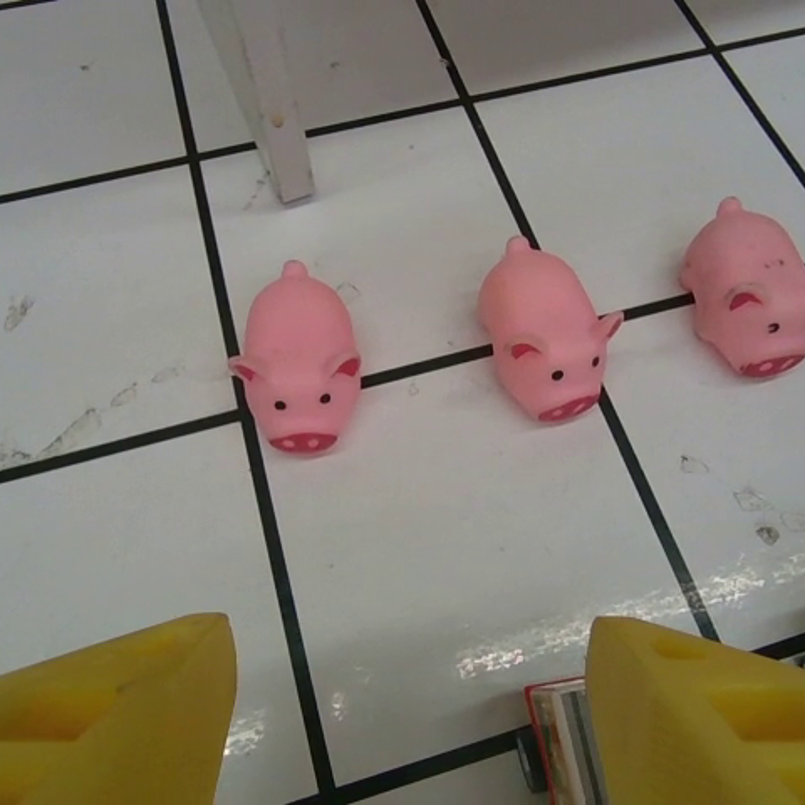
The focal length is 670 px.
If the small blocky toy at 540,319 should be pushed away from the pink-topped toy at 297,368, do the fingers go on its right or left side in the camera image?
left

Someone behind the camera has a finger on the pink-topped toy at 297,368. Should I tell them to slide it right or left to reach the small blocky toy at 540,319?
right

